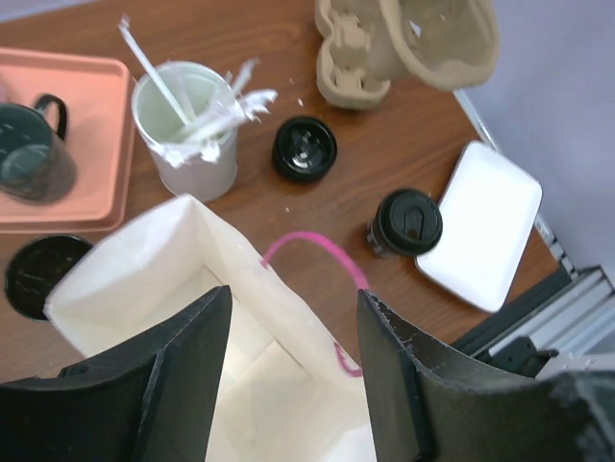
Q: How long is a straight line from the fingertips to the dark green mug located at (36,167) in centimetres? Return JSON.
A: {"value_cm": 37.9}
